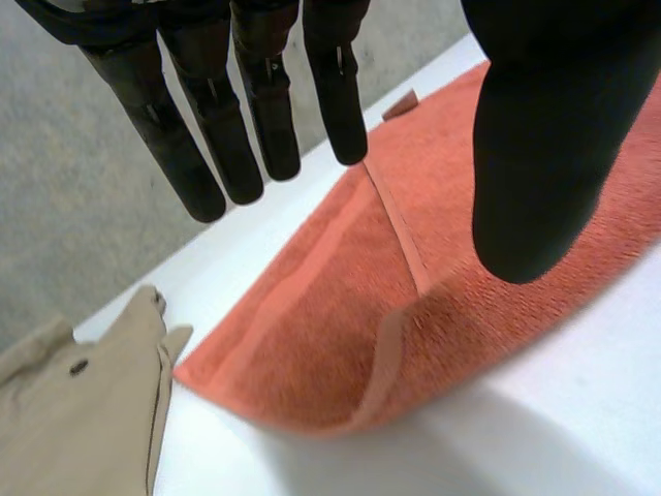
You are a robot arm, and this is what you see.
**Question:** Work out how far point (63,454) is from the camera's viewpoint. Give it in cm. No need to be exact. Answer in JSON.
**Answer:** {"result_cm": 26}

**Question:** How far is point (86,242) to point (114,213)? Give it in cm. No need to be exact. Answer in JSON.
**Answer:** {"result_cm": 5}

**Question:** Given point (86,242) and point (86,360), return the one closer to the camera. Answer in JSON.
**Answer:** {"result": "point (86,360)"}

